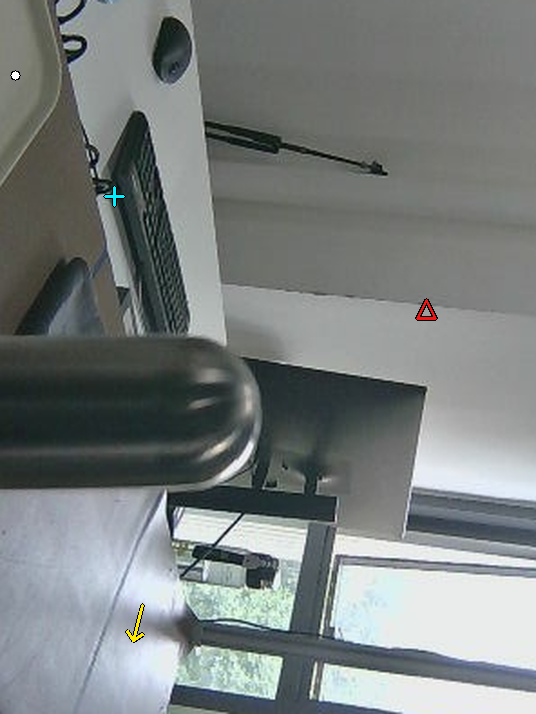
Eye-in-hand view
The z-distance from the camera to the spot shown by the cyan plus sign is 45.7 inches.
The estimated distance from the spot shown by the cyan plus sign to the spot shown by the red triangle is 62.7 inches.
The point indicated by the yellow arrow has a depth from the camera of 44.2 inches.
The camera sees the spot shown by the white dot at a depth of 25.6 inches.
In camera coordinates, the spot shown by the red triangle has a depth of 101.9 inches.
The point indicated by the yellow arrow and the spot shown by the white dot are 29.7 inches apart.
